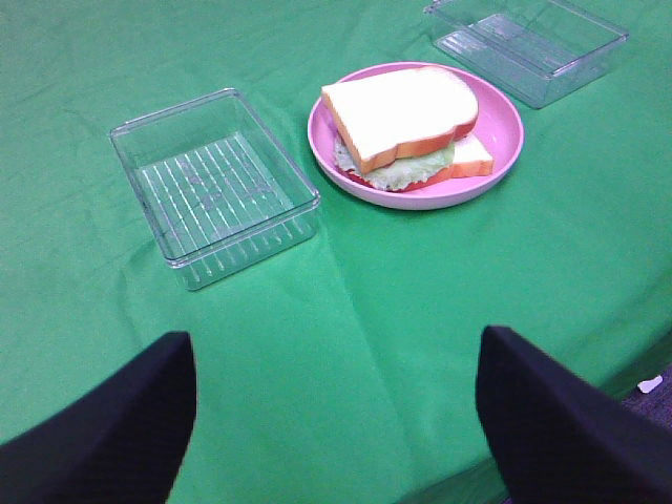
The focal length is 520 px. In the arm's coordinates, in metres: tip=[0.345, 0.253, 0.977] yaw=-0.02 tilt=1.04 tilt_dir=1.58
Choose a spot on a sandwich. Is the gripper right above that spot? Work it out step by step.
Sandwich: at (404, 105)
Spot straight below the gripper: below the image
Gap right in the image ≈ 0.064 m
Gap up in the image ≈ 0.355 m
Image right, in the arm's axes = (cos(yaw), sin(yaw)) = (cos(-0.02), sin(-0.02)) = (1.000, -0.020)
Image up, in the arm's axes = (-sin(yaw), cos(yaw)) = (0.020, 1.000)
Move = gap right · image right + gap up · image up = 0.064 · (1.000, -0.020) + 0.355 · (0.020, 1.000) = (0.071, 0.354) m
New position = tip + move = (0.345, 0.253) + (0.071, 0.354) = (0.416, 0.607) m
Length of the move = √(0.071² + 0.354²) = 0.361 m
Lined up (within 0.02 m)? 0.361 ≥ 0.02, so no
